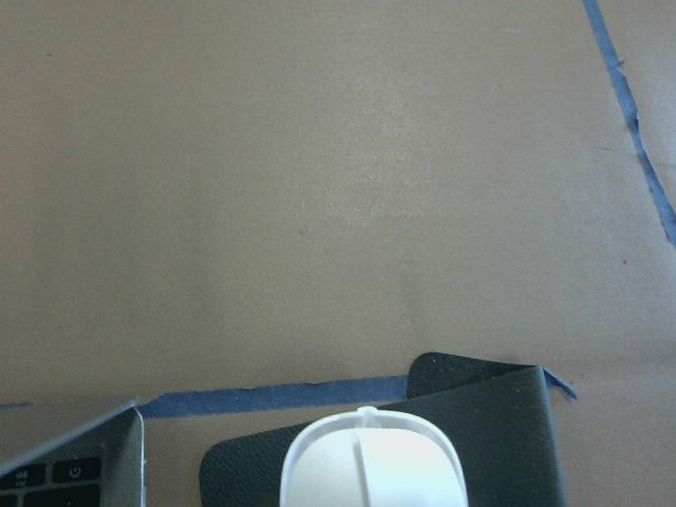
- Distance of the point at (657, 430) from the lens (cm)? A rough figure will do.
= 22
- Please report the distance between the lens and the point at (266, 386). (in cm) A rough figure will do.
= 21
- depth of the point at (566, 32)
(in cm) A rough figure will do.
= 31
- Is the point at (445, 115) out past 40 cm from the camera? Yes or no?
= no
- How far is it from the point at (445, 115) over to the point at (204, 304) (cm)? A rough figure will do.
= 16
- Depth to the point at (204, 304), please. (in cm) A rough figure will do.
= 22
